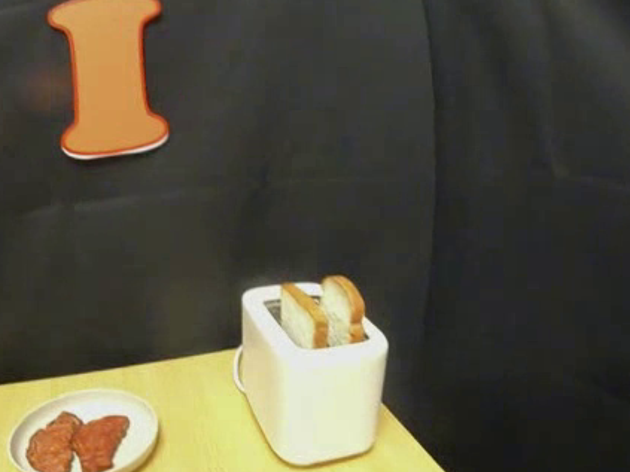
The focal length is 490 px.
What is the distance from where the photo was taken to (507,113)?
68.1 centimetres

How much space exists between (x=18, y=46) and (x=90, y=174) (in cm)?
25.9

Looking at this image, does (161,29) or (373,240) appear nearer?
(161,29)

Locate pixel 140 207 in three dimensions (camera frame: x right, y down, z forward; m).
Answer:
(-0.256, -0.054, 0.673)

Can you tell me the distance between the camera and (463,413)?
0.769m

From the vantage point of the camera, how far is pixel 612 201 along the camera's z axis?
1.795 ft

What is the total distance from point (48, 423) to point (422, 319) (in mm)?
708

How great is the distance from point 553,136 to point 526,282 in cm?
25.0

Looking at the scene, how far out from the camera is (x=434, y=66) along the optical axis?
790mm

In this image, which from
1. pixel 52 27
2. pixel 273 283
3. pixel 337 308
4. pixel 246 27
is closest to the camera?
pixel 337 308

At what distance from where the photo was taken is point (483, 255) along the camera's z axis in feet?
2.449

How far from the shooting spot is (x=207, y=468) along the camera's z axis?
0.442 metres

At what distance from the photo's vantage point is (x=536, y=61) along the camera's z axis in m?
0.618

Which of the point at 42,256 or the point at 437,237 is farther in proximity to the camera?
the point at 437,237

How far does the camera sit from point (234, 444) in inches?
19.19

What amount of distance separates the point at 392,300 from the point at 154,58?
2.051 ft

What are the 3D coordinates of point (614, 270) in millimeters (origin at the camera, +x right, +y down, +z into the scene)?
(408, 27, 548)

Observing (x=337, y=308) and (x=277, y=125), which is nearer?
(x=337, y=308)

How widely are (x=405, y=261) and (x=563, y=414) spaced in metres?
0.418

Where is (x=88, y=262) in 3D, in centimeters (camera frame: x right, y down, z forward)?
(-34.1, 3.7, 65.9)

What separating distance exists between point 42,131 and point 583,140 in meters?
0.756

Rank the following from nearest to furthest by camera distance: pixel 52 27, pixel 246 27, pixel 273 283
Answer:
pixel 52 27 < pixel 246 27 < pixel 273 283

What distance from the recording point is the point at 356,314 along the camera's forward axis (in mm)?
451
